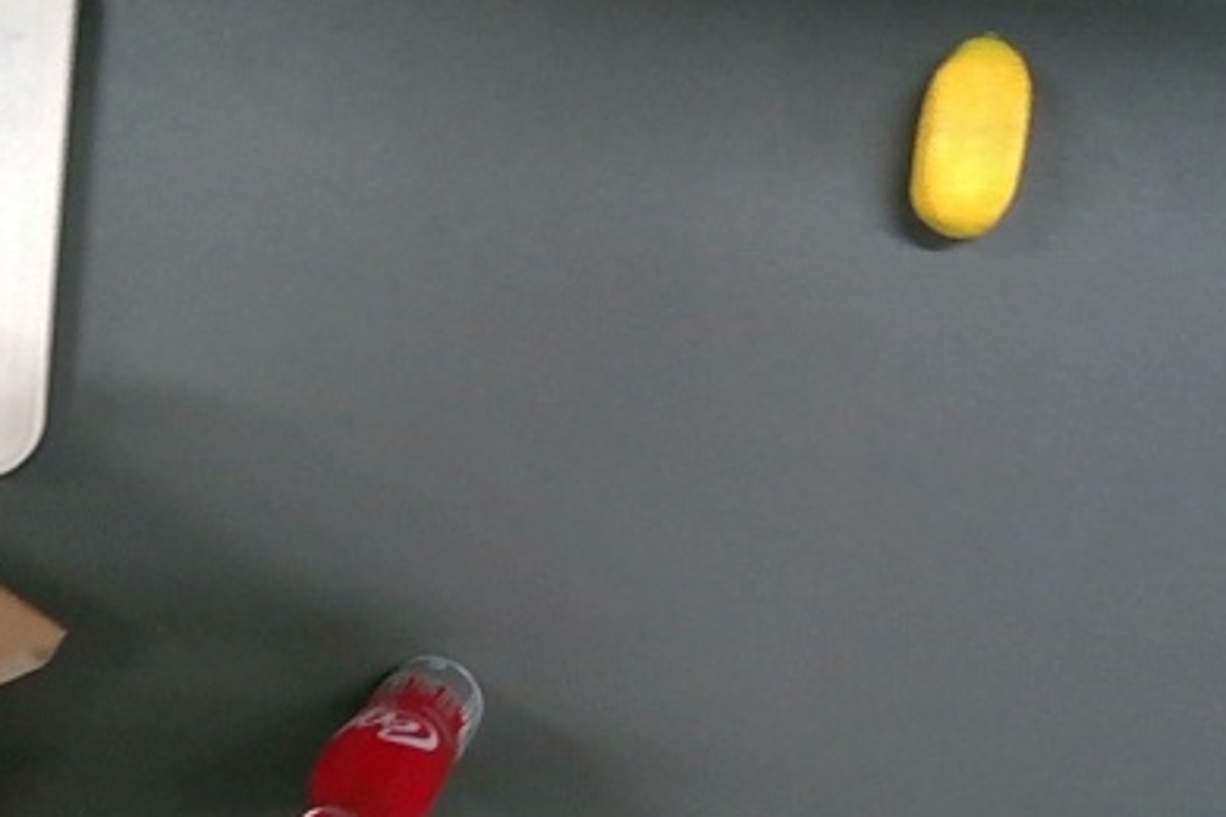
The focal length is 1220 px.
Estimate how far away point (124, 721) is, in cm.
63.9
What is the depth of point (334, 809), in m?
0.470
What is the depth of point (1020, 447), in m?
0.599
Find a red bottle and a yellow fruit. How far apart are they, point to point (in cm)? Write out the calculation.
Red bottle: pixel (378, 774), depth ~ 49.9 cm
Yellow fruit: pixel (982, 92), depth ~ 52.8 cm
Difference across the image ~ 38.9 cm
Depth difference = 52.8 - 49.9 = 2.9 cm
Distance = sqrt(difference across the image**2 + depth difference**2) = sqrt(38.9**2 + 2.9**2) = 39.0 cm
